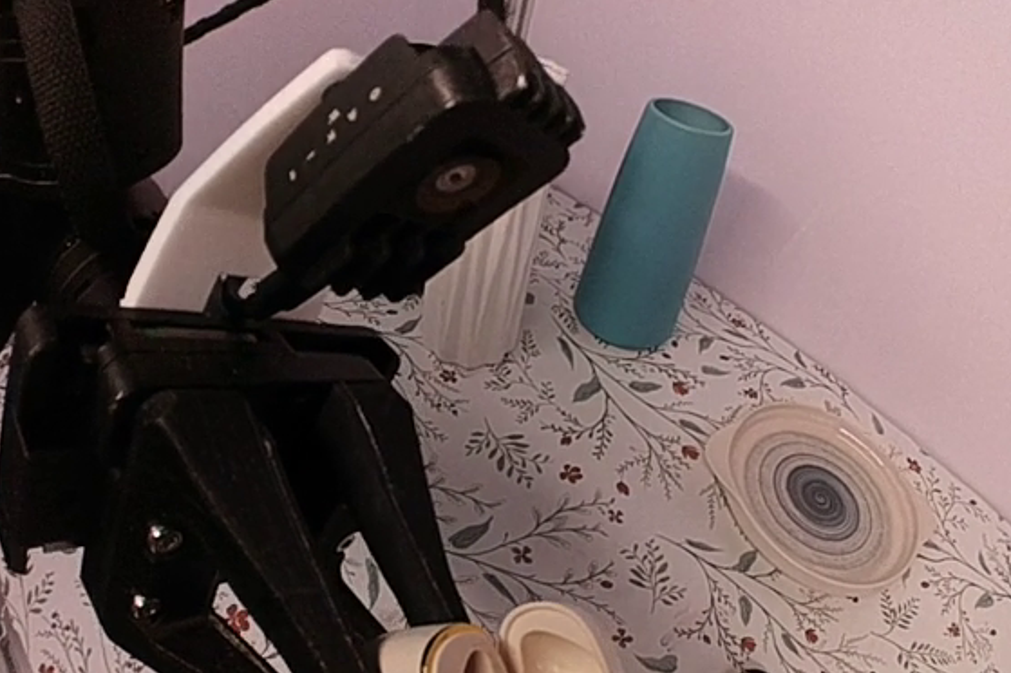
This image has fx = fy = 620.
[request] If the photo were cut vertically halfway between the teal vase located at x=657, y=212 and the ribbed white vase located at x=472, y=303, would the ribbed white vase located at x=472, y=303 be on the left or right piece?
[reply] Left.
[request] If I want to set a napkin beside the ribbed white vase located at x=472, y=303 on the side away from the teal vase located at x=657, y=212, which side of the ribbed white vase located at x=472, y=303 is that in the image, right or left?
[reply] Left.
